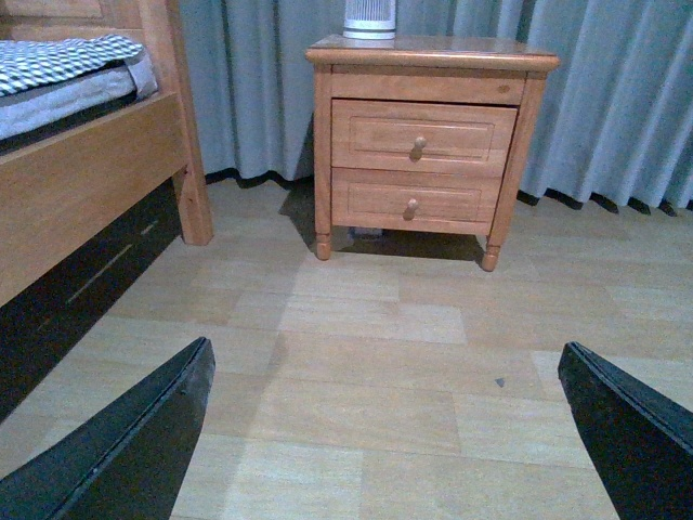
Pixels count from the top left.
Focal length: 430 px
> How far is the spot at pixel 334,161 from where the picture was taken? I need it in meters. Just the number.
0.919
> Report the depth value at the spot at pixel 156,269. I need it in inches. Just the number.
40.4
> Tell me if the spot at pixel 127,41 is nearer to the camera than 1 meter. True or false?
true
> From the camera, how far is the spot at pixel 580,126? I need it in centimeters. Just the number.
120.2
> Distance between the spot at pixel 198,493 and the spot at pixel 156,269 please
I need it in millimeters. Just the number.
600
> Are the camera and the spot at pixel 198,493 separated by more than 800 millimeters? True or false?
false
